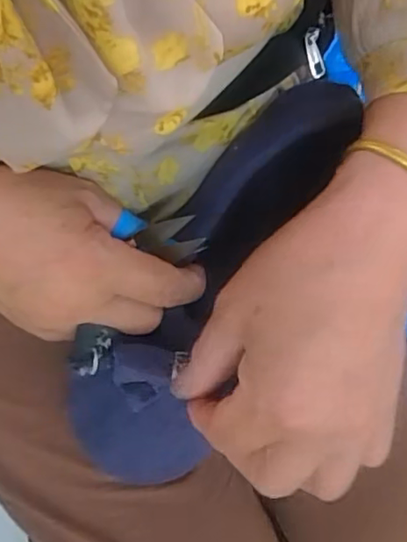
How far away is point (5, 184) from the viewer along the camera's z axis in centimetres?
26.7

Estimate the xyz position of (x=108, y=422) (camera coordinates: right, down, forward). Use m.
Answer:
(-0.050, 0.078, 0.309)

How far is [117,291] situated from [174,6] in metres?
0.133

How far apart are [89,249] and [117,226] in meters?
0.036

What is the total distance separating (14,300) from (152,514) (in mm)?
141

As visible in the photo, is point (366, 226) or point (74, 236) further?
point (74, 236)

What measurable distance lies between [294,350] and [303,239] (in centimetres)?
4.4

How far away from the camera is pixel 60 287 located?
26.5 centimetres

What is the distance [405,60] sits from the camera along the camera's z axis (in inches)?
9.32

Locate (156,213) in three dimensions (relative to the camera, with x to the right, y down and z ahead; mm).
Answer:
(-28, -35, 338)

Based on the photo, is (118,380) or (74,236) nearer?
(74,236)

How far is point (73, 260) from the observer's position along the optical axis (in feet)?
0.859

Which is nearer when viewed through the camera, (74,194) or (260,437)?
(260,437)

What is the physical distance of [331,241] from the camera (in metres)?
0.221

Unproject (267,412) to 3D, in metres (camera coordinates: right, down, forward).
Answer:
(0.024, 0.052, 0.221)

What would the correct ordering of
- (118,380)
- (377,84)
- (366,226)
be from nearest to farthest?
(366,226)
(377,84)
(118,380)

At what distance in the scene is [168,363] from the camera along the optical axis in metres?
0.300

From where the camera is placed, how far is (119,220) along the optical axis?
0.298 metres

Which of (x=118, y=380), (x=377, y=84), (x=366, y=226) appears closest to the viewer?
(x=366, y=226)

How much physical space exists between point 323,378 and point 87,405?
0.475ft

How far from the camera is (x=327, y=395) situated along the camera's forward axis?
0.222 m

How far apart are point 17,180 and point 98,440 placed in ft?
0.464

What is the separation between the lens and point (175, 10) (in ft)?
0.652
